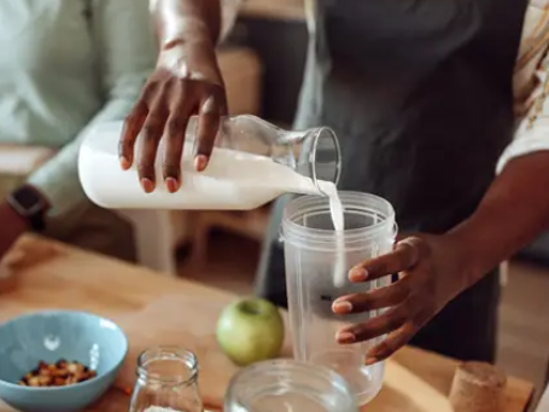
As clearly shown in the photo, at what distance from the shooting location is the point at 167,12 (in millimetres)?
1192

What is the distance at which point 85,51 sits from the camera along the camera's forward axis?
1.54 metres

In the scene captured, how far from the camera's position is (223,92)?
40.6 inches

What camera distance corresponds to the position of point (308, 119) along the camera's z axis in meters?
1.43

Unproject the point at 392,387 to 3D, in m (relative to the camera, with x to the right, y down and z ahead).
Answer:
(0.15, 0.23, 1.10)

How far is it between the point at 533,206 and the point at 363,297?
31 cm

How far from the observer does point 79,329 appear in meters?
1.15

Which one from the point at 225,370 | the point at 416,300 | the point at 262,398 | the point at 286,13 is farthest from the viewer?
the point at 286,13

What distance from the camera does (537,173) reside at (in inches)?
42.8

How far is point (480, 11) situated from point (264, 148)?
1.59ft

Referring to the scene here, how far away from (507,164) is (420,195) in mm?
247

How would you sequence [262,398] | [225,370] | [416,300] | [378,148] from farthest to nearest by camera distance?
[378,148] > [225,370] > [416,300] > [262,398]

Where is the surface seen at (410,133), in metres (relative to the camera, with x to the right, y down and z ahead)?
(0.21, -0.11, 1.33)

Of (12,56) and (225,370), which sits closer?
(225,370)

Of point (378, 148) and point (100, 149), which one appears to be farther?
point (378, 148)

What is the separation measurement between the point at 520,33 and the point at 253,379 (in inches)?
28.3

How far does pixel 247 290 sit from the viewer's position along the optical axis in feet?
9.82

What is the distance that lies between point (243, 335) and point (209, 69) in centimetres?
35

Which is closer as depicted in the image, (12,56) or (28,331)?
(28,331)

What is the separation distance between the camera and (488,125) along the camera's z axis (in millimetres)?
1319

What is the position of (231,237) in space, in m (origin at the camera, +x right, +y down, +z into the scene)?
(-0.18, 0.13, 3.42)

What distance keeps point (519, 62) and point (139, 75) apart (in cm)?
66

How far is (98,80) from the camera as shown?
1.60 meters
